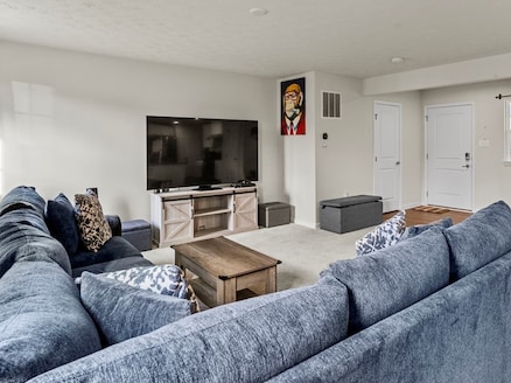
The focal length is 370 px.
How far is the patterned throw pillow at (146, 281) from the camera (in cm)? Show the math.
Edge pixels: (101, 273), (199, 310)
Actual size: about 37.4 cm
Size in pixels = sqrt((199 - 101)^2 + (310 - 273)^2) = 105 px
Distance from the camera = focal length * actual size / size in pixels = 370 * 37.4 / 105 = 131.8 cm
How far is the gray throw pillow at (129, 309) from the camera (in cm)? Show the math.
Edge pixels: (79, 279), (194, 313)
Actual size: about 33.6 cm
Size in pixels = sqrt((194 - 79)^2 + (313 - 279)^2) = 120 px
Distance from the camera = focal length * actual size / size in pixels = 370 * 33.6 / 120 = 103.6 cm
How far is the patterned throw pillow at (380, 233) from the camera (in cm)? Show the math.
Edge pixels: (356, 254), (405, 221)
Actual size: about 35.9 cm
Size in pixels = sqrt((405 - 356)^2 + (254 - 221)^2) = 59 px
Distance from the camera = focal length * actual size / size in pixels = 370 * 35.9 / 59 = 225.1 cm
